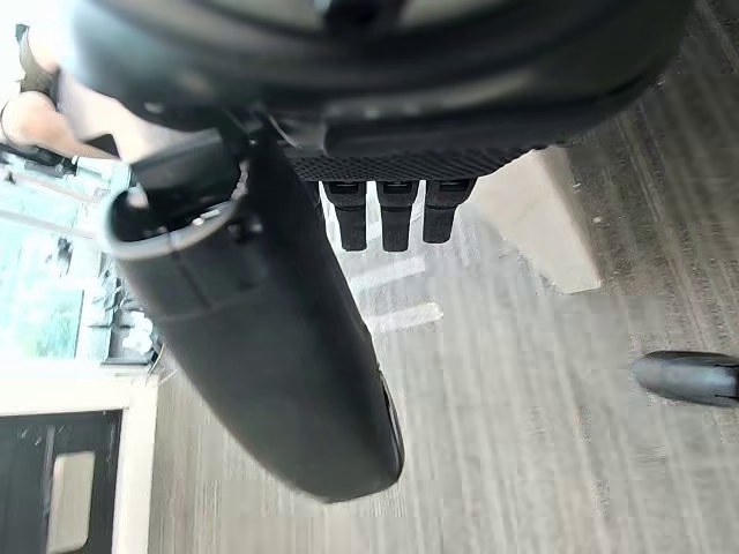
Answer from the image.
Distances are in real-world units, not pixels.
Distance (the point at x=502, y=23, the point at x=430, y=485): 85.7 cm
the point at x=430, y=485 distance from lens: 74.9 cm
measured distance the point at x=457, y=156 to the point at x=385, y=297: 84.7 cm
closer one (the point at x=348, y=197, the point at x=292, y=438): The point at x=292, y=438
